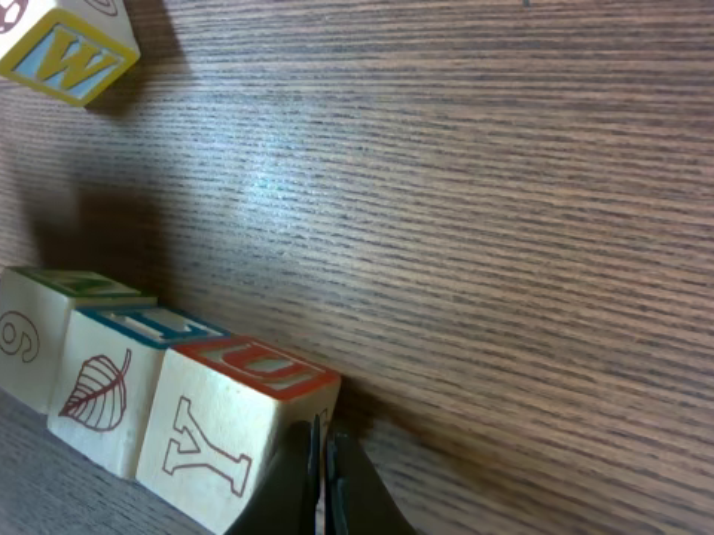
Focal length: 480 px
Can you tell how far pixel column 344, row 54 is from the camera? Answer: about 118 millimeters
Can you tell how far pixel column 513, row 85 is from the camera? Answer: about 104 millimeters
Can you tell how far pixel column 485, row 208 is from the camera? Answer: about 105 millimeters
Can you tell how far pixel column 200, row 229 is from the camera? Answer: about 132 millimeters
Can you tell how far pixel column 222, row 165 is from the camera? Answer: about 130 millimeters
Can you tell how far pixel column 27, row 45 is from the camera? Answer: about 121 millimeters
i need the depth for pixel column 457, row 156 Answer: about 107 millimeters
